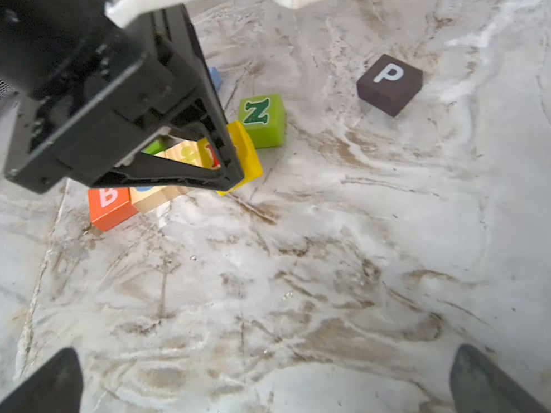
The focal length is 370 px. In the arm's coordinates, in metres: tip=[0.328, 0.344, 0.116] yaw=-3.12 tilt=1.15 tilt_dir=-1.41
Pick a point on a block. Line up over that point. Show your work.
Block: pixel (392, 81)
Spot straight below the gripper: (330, 410)
Gap right in the image: about 0.057 m
Gap up in the image: about 0.160 m
Image right, in the arm's axes = (cos(yaw), sin(yaw)) = (cos(-3.12), sin(-3.12)) = (-1.000, -0.022)
Image up, in the arm's axes = (-sin(yaw), cos(yaw)) = (0.022, -1.000)
Move = gap right * image right + gap up * image up = 0.057 * (-1.000, -0.022) + 0.160 * (0.022, -1.000) = (-0.053, -0.161) m
Target = tip + move = (0.328, 0.344) + (-0.053, -0.161) = (0.275, 0.183) m
Length of the move = sqrt((-0.053)^2 + (-0.161)^2) = 0.169 m
Lined up to begin with (within 0.02 m)? 0.169 >= 0.02, so no
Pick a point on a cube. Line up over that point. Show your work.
Cube: pixel (109, 200)
Spot straight below the gripper: (330, 410)
Gap right in the image: about -0.137 m
Gap up in the image: about 0.113 m
Image right, in the arm's axes = (cos(yaw), sin(yaw)) = (cos(-3.12), sin(-3.12)) = (-1.000, -0.022)
Image up, in the arm's axes = (-sin(yaw), cos(yaw)) = (0.022, -1.000)
Move = gap right * image right + gap up * image up = -0.137 * (-1.000, -0.022) + 0.113 * (0.022, -1.000) = (0.139, -0.110) m
Target = tip + move = (0.328, 0.344) + (0.139, -0.110) = (0.467, 0.234) m
Length of the move = sqrt(0.139^2 + (-0.110)^2) = 0.177 m
Lined up to begin with (within 0.02 m)? 0.177 >= 0.02, so no
